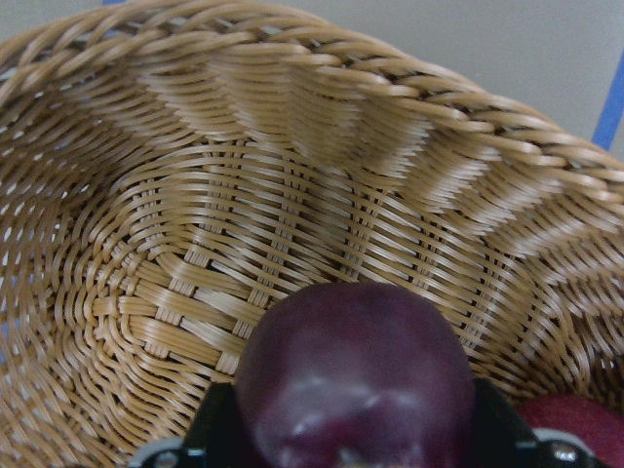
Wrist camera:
1. What distance separates the spot at (434, 97) from the camera? Use metres. A rough figure will do.
0.14 m
2. What's the distance from my viewpoint to the spot at (519, 108)? Use metres. A rough figure will do.
0.14 m
3. how far is the spot at (389, 327) from the spot at (586, 101) in real life
Use metres. A rough figure will do.
0.16 m
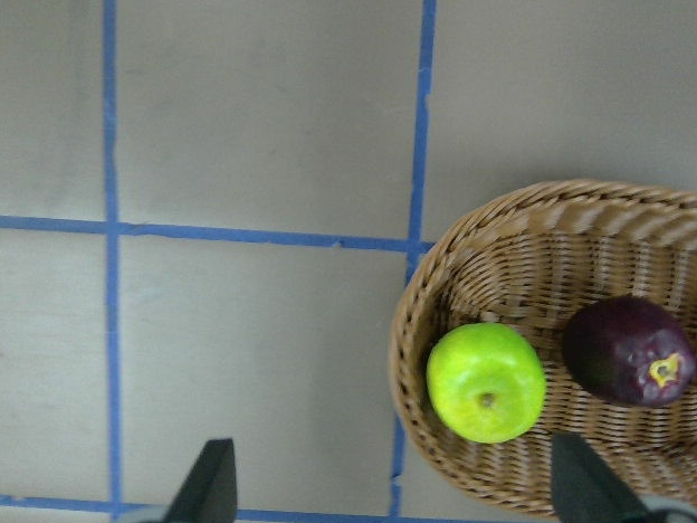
4. What distance separates the spot at (246, 102) from the camera? Use metres. A rough figure will do.
0.40 m
5. What's the distance from my viewpoint to the spot at (27, 40)? Use metres. A rough figure will do.
0.39 m
6. how far is the spot at (601, 83) from the spot at (120, 486) in real life
Use metres. A rough figure will do.
0.51 m
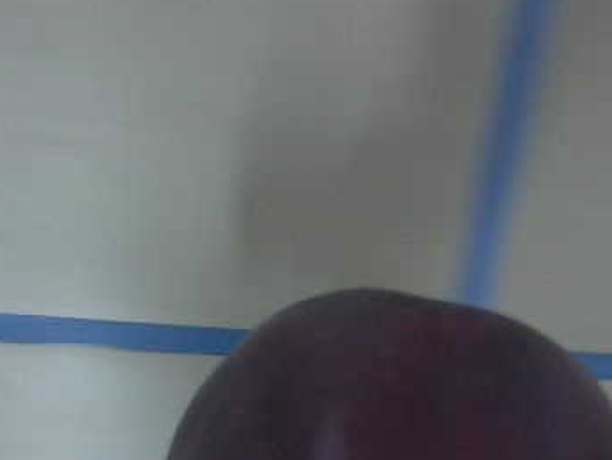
7. What distance separates the spot at (57, 207) from the camera? Use metres. A rough figure will do.
0.26 m
8. What's the distance from my viewpoint to the spot at (57, 225)? Use metres. A rough figure will do.
0.26 m
9. how far is the spot at (147, 397) from the spot at (138, 331) in real life
Use metres. A rough figure will do.
0.02 m
